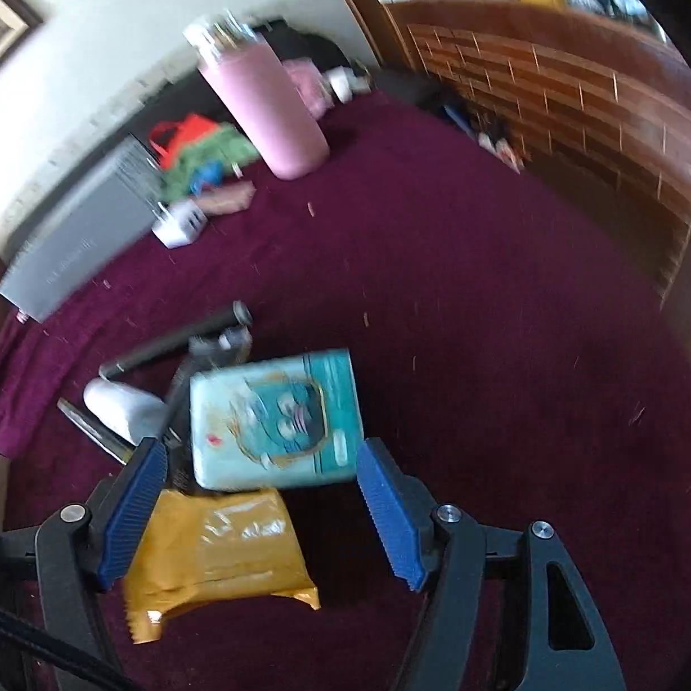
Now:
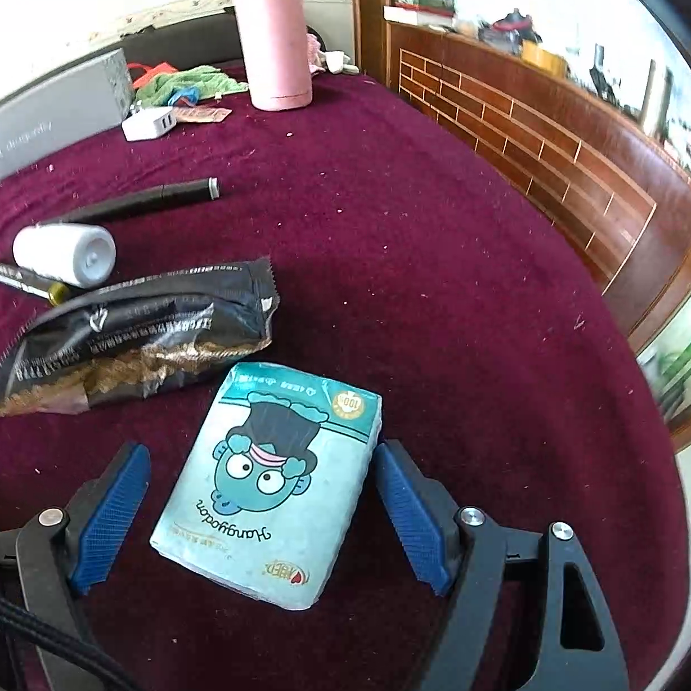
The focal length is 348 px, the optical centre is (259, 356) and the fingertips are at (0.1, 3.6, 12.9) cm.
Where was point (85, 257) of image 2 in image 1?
[139, 425]
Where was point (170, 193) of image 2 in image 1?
[208, 334]
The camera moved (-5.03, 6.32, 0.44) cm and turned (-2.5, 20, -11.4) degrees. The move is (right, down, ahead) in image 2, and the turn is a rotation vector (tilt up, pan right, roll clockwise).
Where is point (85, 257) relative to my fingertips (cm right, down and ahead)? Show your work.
In image 1: (139, 425)
Lens distortion: too large to triangulate
Depth ≈ 15.8 cm
Right of the camera ≈ -9.0 cm
Down from the camera ≈ -5.1 cm
From the fingertips = (right, down, depth) - fingertips = (-9.0, -5.1, 15.8) - (0.1, 3.6, 12.9) = (-9.1, -8.7, 2.9) cm
Between the fingers? no
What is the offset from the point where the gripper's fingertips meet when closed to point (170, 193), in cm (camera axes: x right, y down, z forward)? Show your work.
In image 1: (208, 334)
Lens distortion: too large to triangulate
Depth ≈ 19.8 cm
Right of the camera ≈ -5.6 cm
Down from the camera ≈ -10.3 cm
From the fingertips = (right, down, depth) - fingertips = (-5.6, -10.3, 19.8) - (0.1, 3.6, 12.9) = (-5.7, -13.9, 6.9) cm
Between the fingers? no
